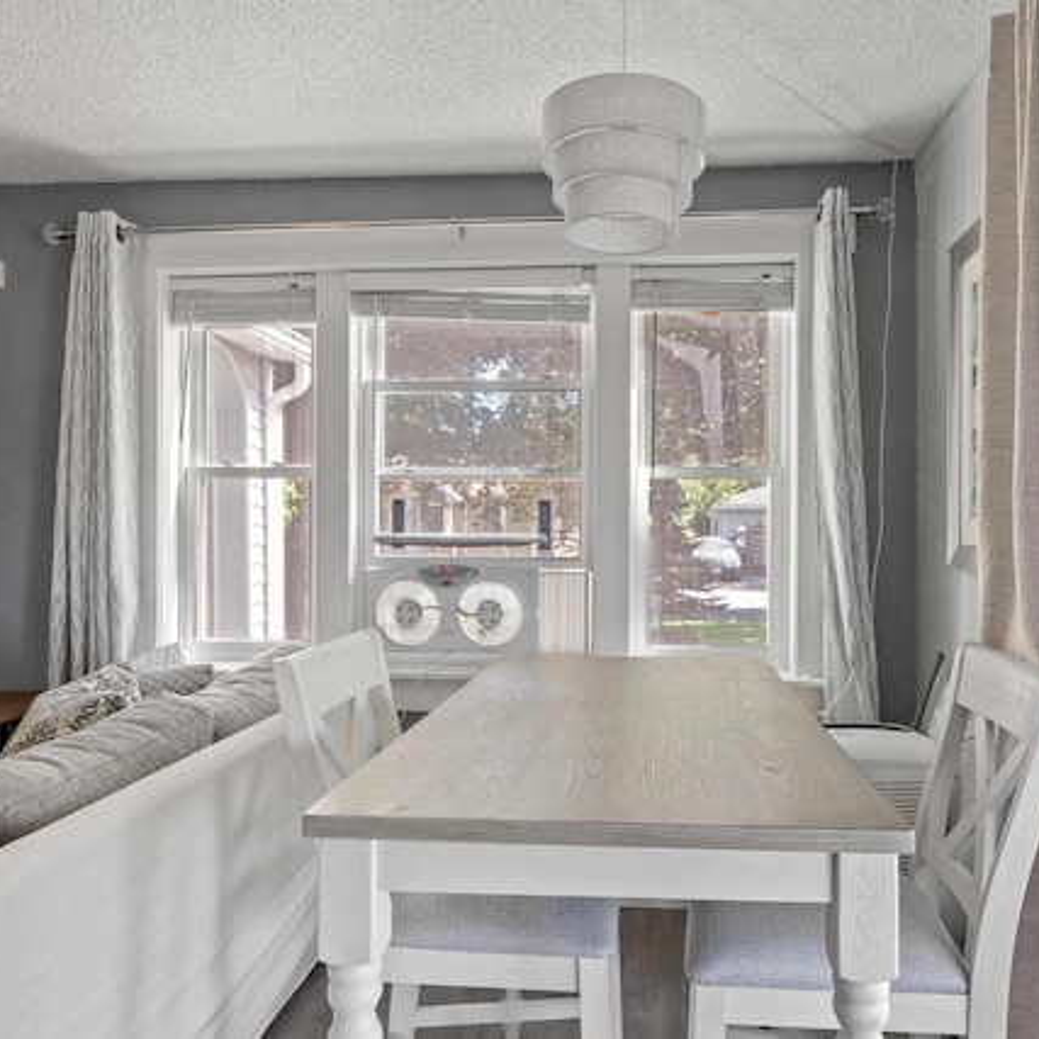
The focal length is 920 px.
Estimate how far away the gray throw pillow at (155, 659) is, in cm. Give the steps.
Endpoints: (126, 665), (183, 651)
Actual size: about 19.0 cm
Apparent size = sqrt((183 - 126)^2 + (665 - 651)^2) = 59 px
Distance = focal length * actual size / apparent size = 920 * 19.0 / 59 = 296.3 cm
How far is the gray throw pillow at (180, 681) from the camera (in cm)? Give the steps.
Endpoints: (138, 682), (214, 678)
Actual size: about 21.4 cm
Apparent size = sqrt((214 - 138)^2 + (682 - 678)^2) = 76 px
Distance = focal length * actual size / apparent size = 920 * 21.4 / 76 = 259.1 cm
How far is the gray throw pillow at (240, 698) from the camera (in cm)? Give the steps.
Endpoints: (195, 703), (305, 646)
Actual size: about 29.3 cm
Apparent size = sqrt((305 - 195)^2 + (703 - 646)^2) = 124 px
Distance = focal length * actual size / apparent size = 920 * 29.3 / 124 = 217.4 cm
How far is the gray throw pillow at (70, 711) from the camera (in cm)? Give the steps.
Endpoints: (3, 747), (140, 691)
Actual size: about 36.8 cm
Apparent size = sqrt((140 - 3)^2 + (747 - 691)^2) = 148 px
Distance = focal length * actual size / apparent size = 920 * 36.8 / 148 = 228.8 cm
